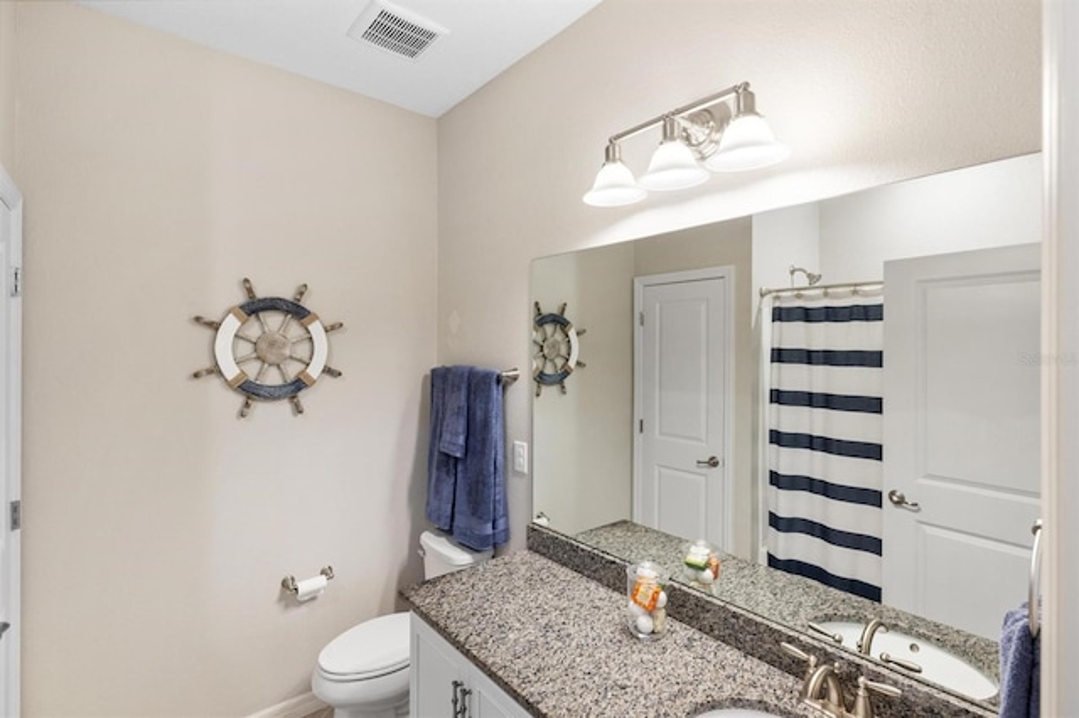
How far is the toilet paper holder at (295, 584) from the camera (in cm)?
201.4
